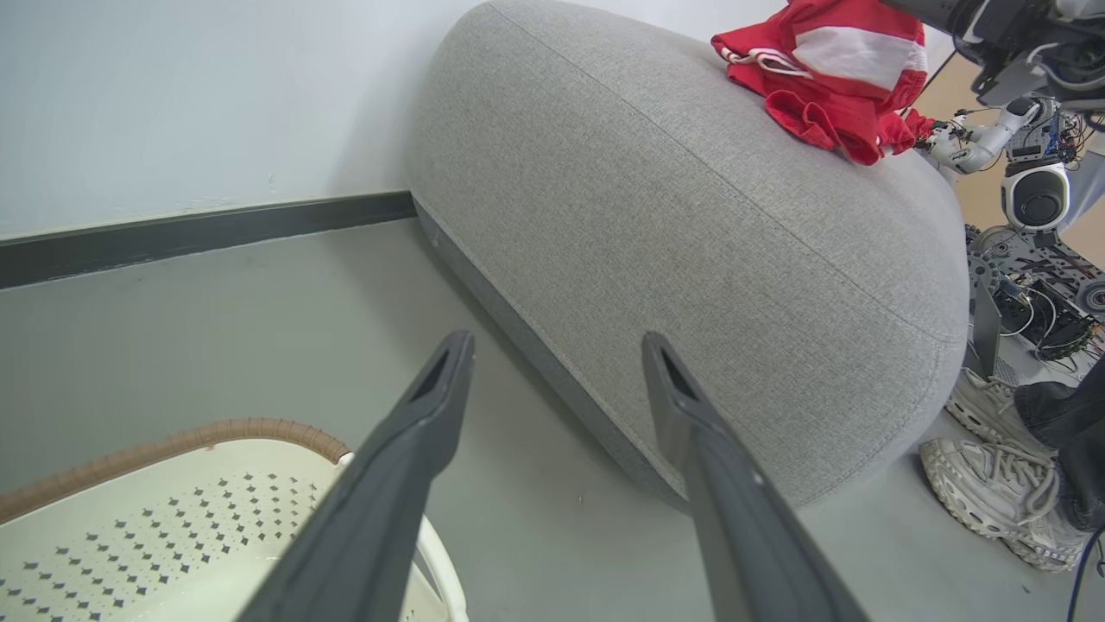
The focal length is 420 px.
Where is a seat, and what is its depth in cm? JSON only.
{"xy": [691, 217], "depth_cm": 30.4}
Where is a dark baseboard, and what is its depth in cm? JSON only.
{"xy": [215, 229], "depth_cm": 45.3}
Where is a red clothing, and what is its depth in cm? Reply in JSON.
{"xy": [830, 78], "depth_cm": 34.8}
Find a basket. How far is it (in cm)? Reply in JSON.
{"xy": [173, 519], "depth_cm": 24.6}
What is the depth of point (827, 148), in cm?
35.1
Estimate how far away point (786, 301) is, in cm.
28.0
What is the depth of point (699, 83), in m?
0.36
